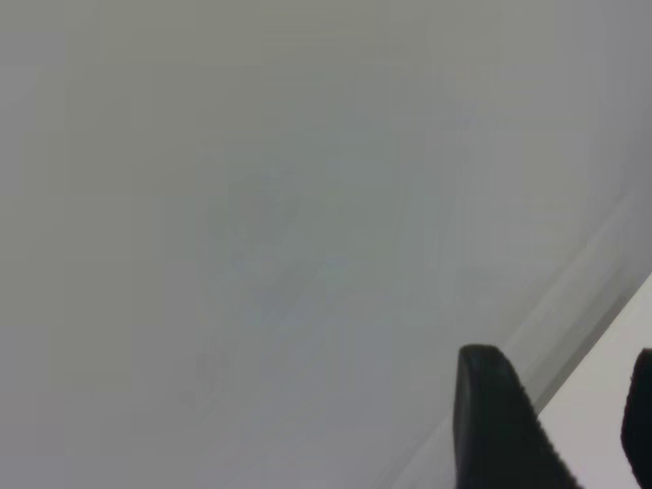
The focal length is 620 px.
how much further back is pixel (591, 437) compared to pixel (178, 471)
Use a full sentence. The distance from the camera to pixel (591, 437) minus the distance to pixel (178, 471) comes out to 0.232 m.
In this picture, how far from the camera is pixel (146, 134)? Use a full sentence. Pixel (146, 134) sits 0.324 m from the camera.
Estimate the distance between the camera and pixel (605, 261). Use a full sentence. Pixel (605, 261) lies at roughly 0.651 m from the camera.
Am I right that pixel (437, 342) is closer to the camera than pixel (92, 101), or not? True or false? False.
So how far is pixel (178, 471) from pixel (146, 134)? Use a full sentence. The estimated distance from pixel (146, 134) to pixel (178, 471) is 0.222 m.
